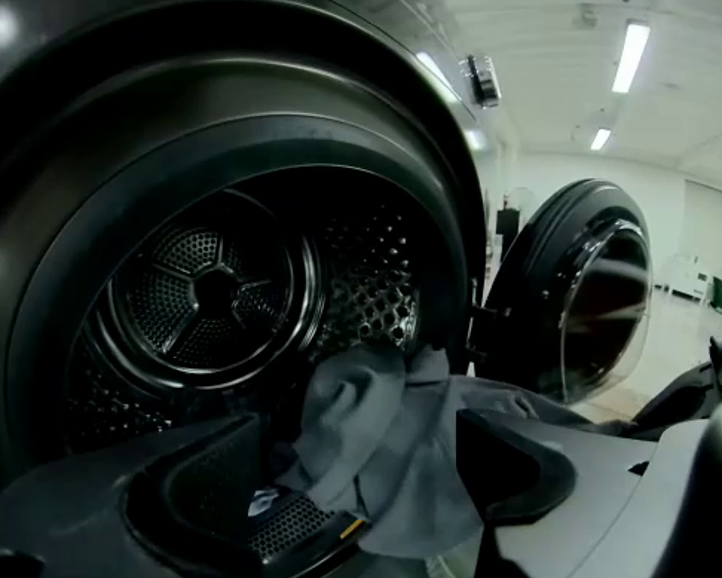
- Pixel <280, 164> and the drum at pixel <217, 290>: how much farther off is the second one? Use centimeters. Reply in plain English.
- The distance from the camera to the drum at pixel <217, 290> exceeds that to pixel <280, 164> by 38.6 centimeters.
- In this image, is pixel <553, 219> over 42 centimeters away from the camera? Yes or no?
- no
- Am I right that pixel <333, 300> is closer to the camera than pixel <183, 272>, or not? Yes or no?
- no
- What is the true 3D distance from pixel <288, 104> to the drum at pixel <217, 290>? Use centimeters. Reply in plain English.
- Straight-line distance, pixel <288, 104> to the drum at pixel <217, 290>: 50.3 centimeters.
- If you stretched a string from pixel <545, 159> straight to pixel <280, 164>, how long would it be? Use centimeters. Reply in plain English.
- The distance of pixel <545, 159> from pixel <280, 164> is about 626.2 centimeters.
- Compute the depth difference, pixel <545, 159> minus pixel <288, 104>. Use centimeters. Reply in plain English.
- The camera's distance to pixel <545, 159> is greater than its distance to pixel <288, 104> by 376.0 centimeters.
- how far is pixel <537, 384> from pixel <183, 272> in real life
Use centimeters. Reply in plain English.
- The estimated distance from pixel <537, 384> to pixel <183, 272> is 67.4 centimeters.
